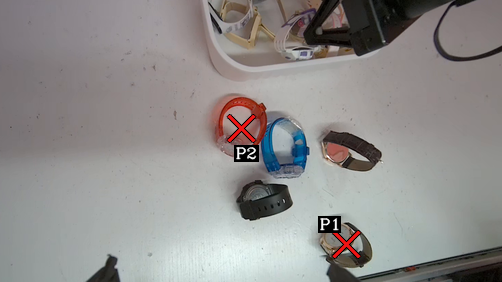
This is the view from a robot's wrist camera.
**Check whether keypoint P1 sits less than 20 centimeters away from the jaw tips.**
No.

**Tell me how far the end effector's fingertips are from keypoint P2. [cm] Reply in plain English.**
The gap from the gripper tips to keypoint P2 is around 23.5 centimeters.

